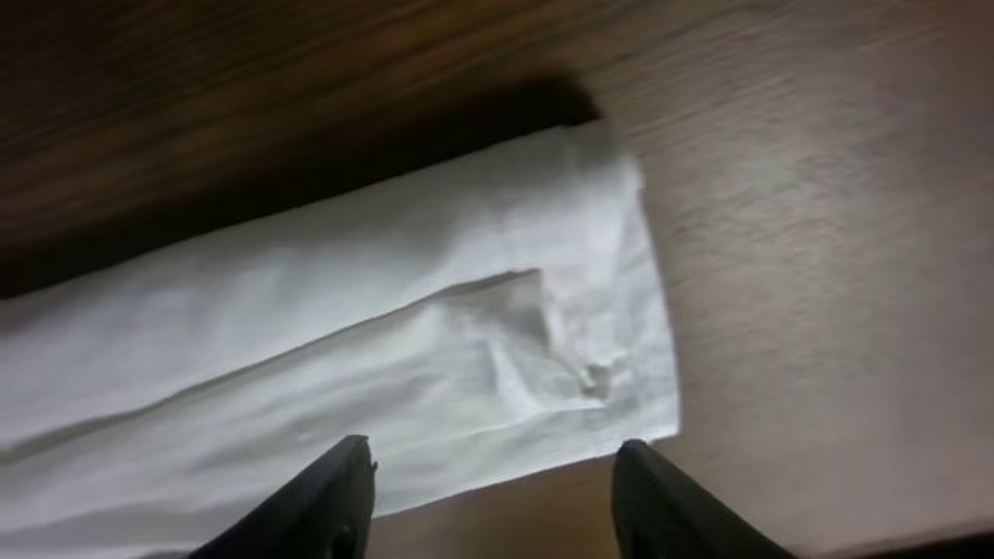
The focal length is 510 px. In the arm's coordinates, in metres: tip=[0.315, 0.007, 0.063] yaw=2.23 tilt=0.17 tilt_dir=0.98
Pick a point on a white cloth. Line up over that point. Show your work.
White cloth: pixel (426, 312)
Spot straight below the gripper: (482, 283)
Gap right in the image ≈ -0.016 m
Gap up in the image ≈ -0.011 m
Image right, in the arm's axes = (cos(yaw), sin(yaw)) = (cos(2.23), sin(2.23)) = (-0.612, 0.790)
Image up, in the arm's axes = (-sin(yaw), cos(yaw)) = (-0.790, -0.612)
Move = gap right × image right + gap up × image up = -0.016 × (-0.612, 0.790) + (-0.011) × (-0.790, -0.612) = (0.018, -0.006) m
New position = tip + move = (0.315, 0.007) + (0.018, -0.006) = (0.333, 0.001) m
Length of the move = √(0.018² + (-0.006)²) = 0.019 m
Lined up already (within 0.02 m)? 0.019 < 0.02, so yes
